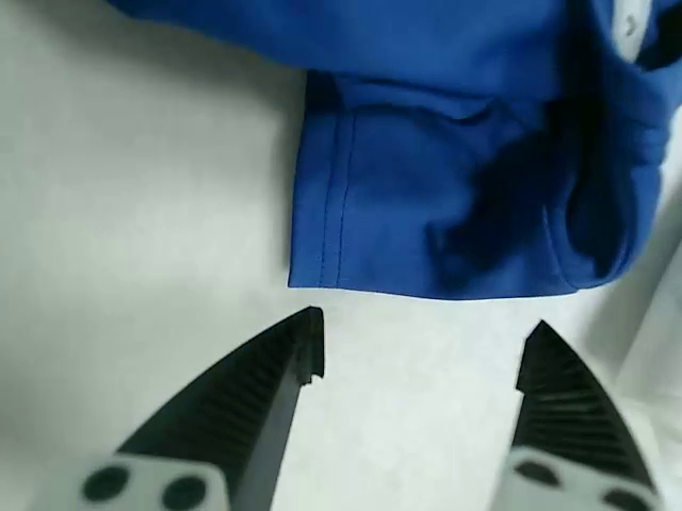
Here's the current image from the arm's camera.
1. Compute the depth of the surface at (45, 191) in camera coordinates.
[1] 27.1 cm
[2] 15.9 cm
[2] 15.9 cm
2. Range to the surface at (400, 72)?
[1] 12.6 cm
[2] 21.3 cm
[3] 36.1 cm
[1] 12.6 cm
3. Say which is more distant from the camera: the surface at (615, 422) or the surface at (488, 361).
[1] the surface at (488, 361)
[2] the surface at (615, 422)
[1] the surface at (488, 361)
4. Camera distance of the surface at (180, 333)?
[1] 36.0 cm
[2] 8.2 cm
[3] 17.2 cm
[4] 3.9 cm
[3] 17.2 cm
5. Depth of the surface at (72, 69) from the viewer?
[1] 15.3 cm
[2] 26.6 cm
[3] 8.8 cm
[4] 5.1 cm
[1] 15.3 cm
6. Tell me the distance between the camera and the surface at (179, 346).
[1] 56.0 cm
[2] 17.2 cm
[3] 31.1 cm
[2] 17.2 cm
